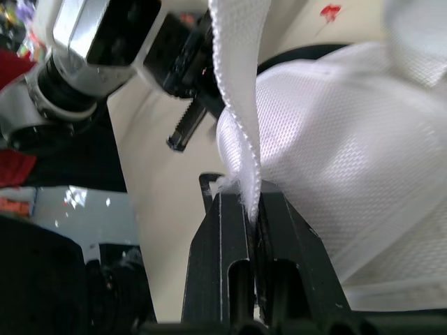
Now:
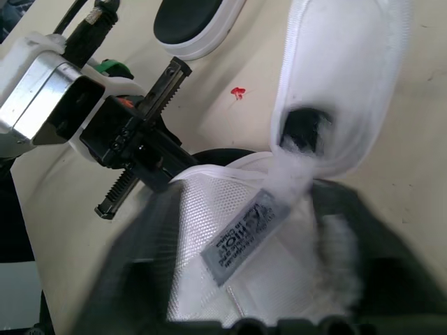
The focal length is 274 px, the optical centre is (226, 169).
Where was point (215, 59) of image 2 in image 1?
out of view
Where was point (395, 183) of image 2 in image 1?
out of view
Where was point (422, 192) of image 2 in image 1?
out of view
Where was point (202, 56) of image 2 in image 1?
out of view
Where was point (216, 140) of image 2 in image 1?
hidden
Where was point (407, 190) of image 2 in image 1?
out of view
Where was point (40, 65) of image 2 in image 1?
out of view
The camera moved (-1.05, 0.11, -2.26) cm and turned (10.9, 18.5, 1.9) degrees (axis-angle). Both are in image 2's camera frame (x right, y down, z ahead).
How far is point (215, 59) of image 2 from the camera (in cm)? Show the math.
Same point in image 1: out of view, so can't triangulate
Estimated depth: about 23.5 cm
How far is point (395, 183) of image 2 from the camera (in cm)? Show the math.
Same point in image 1: out of view, so can't triangulate
Estimated depth: about 13.8 cm
